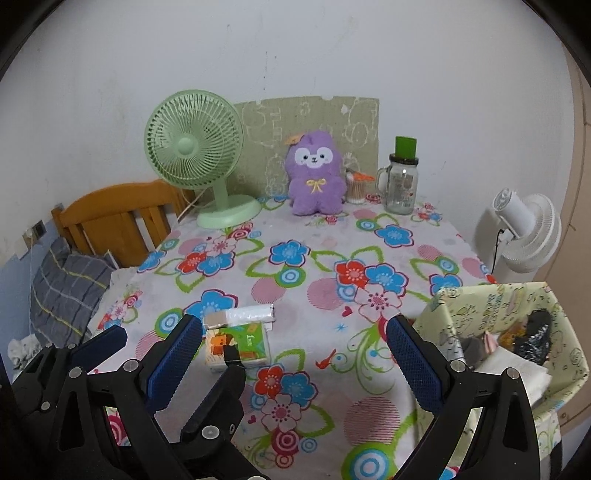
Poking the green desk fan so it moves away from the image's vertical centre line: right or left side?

right

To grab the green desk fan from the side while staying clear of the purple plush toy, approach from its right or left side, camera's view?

left

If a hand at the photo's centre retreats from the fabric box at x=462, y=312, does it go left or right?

left

